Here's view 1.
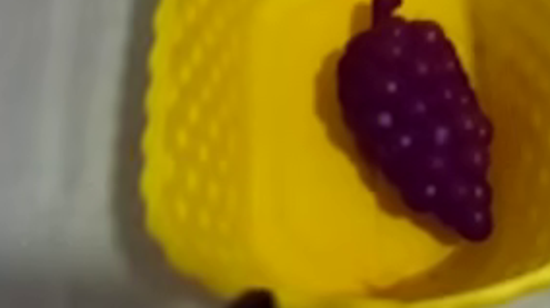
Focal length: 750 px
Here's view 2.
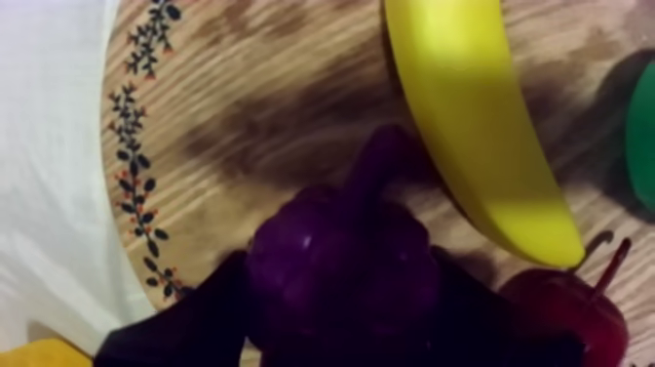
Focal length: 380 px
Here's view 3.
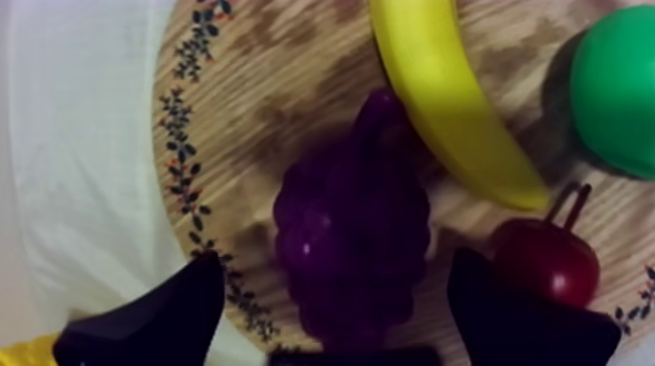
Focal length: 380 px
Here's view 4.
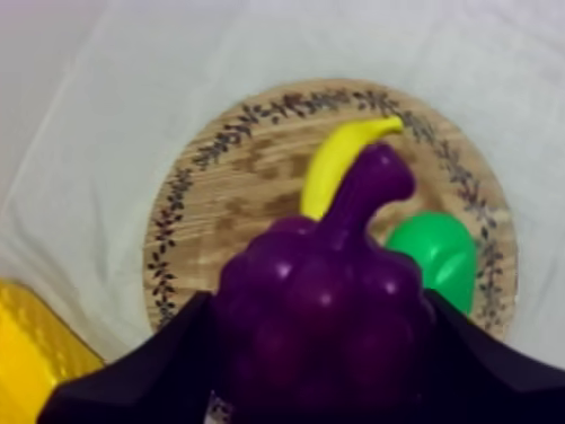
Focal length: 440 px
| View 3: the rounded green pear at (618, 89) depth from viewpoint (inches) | 3.8 |
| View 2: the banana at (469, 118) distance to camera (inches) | 3.6 |
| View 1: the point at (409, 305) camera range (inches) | 10.5 |
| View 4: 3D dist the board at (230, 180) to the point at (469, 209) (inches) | 8.3 |
